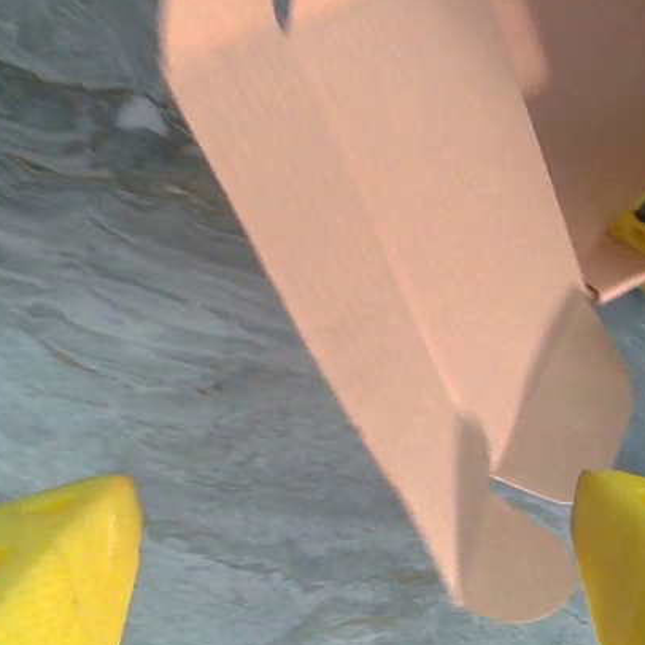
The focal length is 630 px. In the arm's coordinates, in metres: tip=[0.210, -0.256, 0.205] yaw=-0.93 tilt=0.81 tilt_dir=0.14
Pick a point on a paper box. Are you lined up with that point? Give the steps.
Paper box: at (429, 146)
Going straight down, the gripper lands at: (148, 455)
Error right in the picture ≈ 0.049 m
Error up in the picture ≈ 0.089 m
Picture right, in the arm's axes = (cos(yaw), sin(yaw)) = (cos(-0.93), sin(-0.93)) = (0.598, -0.802)
Picture up, in the arm's axes = (-sin(yaw), cos(yaw)) = (0.802, 0.598)
Move = error right × picture right + error up × picture up = 0.049 × (0.598, -0.802) + 0.089 × (0.802, 0.598) = (0.101, 0.014) m
Target = tip + move = (0.210, -0.256) + (0.101, 0.014) = (0.311, -0.242) m
Distance to move = √(0.101² + 0.014²) = 0.102 m
Lined up (within 0.02 m)? 0.102 ≥ 0.02, so no
